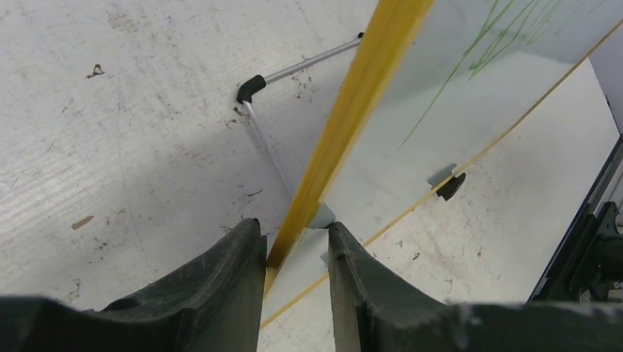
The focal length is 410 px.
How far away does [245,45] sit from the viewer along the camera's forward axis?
12.11 inches

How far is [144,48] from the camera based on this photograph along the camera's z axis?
10.43 inches

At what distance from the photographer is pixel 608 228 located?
59.3cm

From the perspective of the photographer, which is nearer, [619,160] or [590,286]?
[590,286]

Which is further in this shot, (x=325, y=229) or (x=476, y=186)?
(x=476, y=186)

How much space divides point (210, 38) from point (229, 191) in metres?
0.111

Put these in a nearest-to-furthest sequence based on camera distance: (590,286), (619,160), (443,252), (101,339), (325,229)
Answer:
(101,339)
(325,229)
(443,252)
(590,286)
(619,160)

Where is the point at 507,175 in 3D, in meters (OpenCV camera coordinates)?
(0.234, -0.001, 0.486)

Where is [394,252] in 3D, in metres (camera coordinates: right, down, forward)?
(0.075, 0.070, 0.370)

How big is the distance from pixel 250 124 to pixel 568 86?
1.748ft

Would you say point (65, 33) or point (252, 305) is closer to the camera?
point (252, 305)

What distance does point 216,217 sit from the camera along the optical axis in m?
0.278

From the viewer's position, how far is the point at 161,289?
8.2cm

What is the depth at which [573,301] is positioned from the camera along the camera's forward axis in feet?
1.697

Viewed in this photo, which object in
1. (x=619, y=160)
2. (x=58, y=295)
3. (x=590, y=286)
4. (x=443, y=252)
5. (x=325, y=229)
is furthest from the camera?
(x=619, y=160)

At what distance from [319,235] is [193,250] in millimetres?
138

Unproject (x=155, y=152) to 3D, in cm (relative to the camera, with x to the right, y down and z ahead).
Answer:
(-10.0, -1.5, 26.0)

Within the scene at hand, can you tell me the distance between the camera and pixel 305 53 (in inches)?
13.29

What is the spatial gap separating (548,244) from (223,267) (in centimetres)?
53.9

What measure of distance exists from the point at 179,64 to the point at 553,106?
0.520m

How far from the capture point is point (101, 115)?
0.245m

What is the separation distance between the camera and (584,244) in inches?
21.62

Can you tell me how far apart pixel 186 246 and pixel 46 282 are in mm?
79
